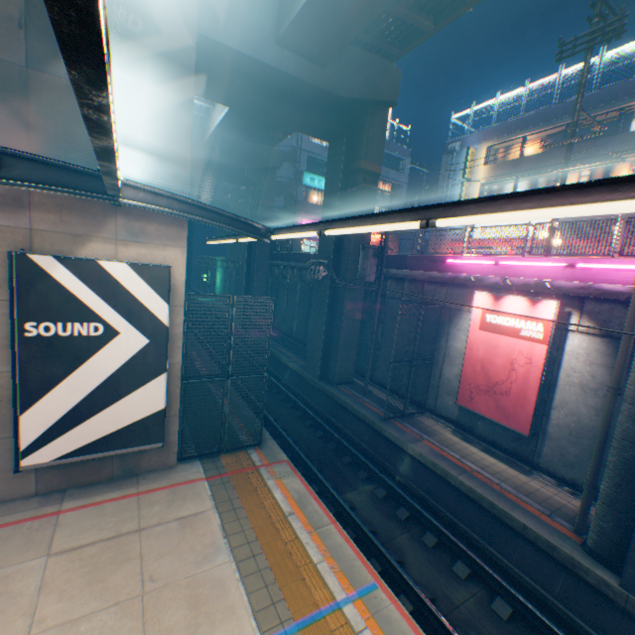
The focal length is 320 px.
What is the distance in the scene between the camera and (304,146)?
32.5 metres

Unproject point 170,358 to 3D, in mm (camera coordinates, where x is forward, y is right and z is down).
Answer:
(8305, -3854, 1077)

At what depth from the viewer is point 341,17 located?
33.4ft

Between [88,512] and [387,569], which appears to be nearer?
[88,512]

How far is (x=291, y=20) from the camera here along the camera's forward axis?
10602 millimetres

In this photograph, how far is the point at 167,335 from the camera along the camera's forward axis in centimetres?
736

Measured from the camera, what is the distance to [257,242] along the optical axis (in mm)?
27266

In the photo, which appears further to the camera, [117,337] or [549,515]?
[549,515]

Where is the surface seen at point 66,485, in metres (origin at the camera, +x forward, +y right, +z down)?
(7.63, -6.02, 4.04)

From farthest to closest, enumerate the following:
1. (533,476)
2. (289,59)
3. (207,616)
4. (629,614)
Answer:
(289,59) > (533,476) > (629,614) > (207,616)

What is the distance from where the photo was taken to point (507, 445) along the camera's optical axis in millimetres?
11258

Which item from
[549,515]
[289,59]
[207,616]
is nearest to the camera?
[207,616]

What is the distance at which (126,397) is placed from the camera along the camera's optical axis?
716 centimetres

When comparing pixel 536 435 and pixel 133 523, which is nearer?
pixel 133 523

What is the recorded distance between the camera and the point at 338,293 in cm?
1630

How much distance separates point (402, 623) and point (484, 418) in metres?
8.26

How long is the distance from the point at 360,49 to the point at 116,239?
13819mm

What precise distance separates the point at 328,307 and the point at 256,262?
13083 mm

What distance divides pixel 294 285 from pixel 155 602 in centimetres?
2182

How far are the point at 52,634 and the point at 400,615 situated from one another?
553cm

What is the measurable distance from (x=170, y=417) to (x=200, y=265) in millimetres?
54485

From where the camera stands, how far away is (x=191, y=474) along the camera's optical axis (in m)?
8.59

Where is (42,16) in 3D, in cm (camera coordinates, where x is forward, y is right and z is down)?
(604, -524, -573)
